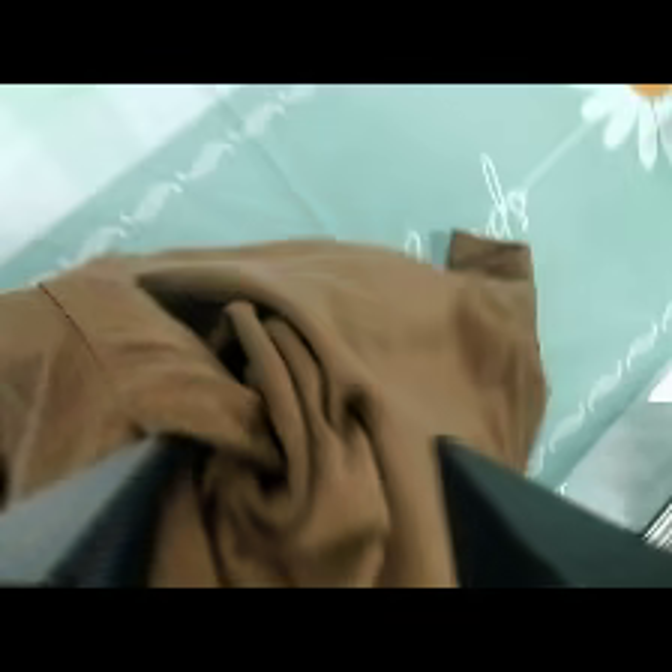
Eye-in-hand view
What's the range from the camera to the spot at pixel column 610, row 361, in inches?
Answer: 16.4 in.
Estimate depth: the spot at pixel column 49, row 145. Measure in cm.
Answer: 33.0 cm.
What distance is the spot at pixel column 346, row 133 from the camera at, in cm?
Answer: 37.6 cm.
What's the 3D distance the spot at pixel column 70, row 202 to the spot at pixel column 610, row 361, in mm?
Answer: 306 mm.
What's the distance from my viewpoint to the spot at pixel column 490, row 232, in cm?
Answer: 39.8 cm.
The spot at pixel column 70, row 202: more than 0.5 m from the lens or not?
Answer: Nope.
